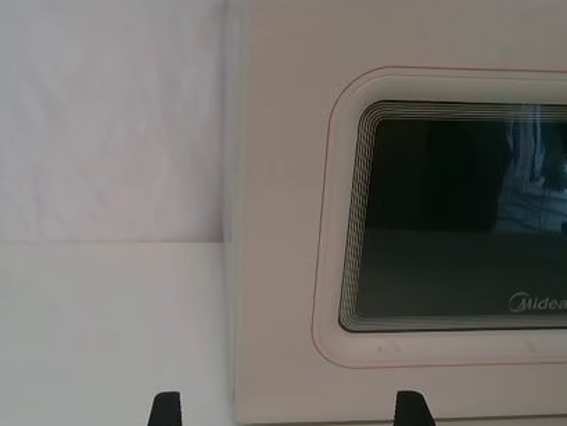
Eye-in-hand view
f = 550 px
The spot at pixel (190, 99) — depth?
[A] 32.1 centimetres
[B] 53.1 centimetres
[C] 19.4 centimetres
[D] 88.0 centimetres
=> [B] 53.1 centimetres
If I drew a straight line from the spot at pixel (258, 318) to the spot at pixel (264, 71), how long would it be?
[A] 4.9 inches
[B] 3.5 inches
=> [A] 4.9 inches
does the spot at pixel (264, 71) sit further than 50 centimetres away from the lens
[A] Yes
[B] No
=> [B] No
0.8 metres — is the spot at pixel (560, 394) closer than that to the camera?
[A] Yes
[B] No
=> [A] Yes
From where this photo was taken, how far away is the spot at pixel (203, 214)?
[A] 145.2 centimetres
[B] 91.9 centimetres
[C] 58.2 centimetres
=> [C] 58.2 centimetres
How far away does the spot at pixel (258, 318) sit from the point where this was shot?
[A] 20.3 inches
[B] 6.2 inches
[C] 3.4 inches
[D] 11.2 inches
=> [D] 11.2 inches
